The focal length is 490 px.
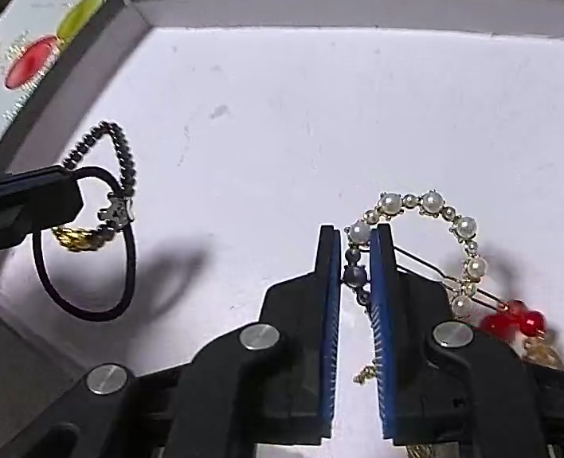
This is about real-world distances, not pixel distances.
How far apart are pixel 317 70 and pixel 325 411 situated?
17.5cm

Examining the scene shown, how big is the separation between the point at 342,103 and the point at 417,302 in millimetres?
128

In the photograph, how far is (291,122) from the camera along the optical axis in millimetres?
208

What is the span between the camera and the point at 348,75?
0.684 feet

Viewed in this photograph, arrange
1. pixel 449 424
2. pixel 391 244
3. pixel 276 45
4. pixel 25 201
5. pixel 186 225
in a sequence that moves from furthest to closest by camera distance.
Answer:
pixel 276 45, pixel 186 225, pixel 25 201, pixel 391 244, pixel 449 424

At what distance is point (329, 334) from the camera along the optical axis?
0.086 m

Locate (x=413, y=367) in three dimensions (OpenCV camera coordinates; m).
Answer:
(0.022, 0.025, 0.080)

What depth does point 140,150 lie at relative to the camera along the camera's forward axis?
0.766ft

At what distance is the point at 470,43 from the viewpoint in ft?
0.625

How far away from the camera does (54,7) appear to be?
0.369 meters

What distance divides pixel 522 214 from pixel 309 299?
97 mm

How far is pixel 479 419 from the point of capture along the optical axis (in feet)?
0.212

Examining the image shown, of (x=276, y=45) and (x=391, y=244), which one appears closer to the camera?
(x=391, y=244)

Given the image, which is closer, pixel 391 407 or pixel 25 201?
pixel 391 407

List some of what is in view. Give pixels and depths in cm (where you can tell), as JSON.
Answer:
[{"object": "white tray", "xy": [397, 0], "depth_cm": 19.4}, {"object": "black hair tie", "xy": [129, 261]}, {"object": "pearl bracelet", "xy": [440, 215]}]

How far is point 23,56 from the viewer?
34.5 cm

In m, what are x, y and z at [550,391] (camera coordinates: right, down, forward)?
(0.043, 0.029, 0.070)

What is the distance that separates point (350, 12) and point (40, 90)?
0.569 ft
